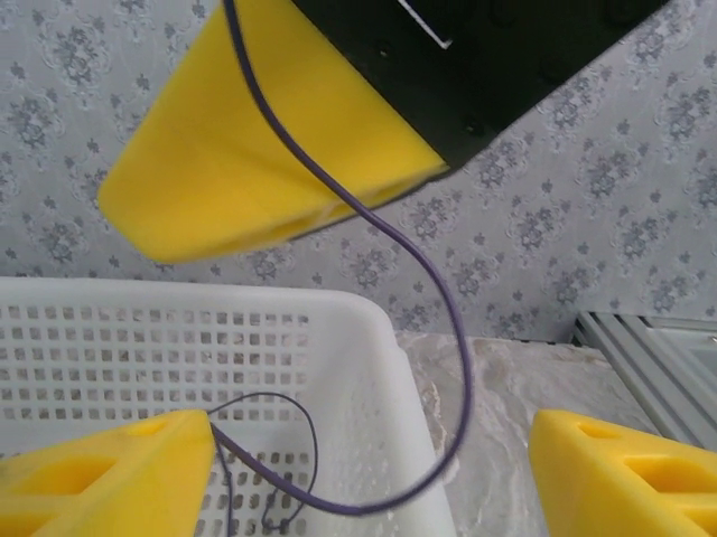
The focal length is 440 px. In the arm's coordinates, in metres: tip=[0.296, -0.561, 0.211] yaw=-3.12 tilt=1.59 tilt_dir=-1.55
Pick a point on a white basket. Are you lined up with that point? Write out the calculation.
White basket: pixel (101, 355)
Spot straight below the gripper: below the picture
Offset right in the picture: about -0.167 m
Offset up in the picture: about 0.161 m
Picture right, in the arm's axes = (cos(yaw), sin(yaw)) = (cos(-3.12), sin(-3.12)) = (-1.000, -0.022)
Picture up, in the arm's axes = (-sin(yaw), cos(yaw)) = (0.022, -1.000)
Move = offset right * picture right + offset up * picture up = -0.167 * (-1.000, -0.022) + 0.161 * (0.022, -1.000) = (0.171, -0.157) m
New position = tip + move = (0.296, -0.561) + (0.171, -0.157) = (0.467, -0.718) m
Distance to move = sqrt(0.171^2 + (-0.157)^2) = 0.232 m
Lined up (within 0.02 m)? 0.232 >= 0.02, so no
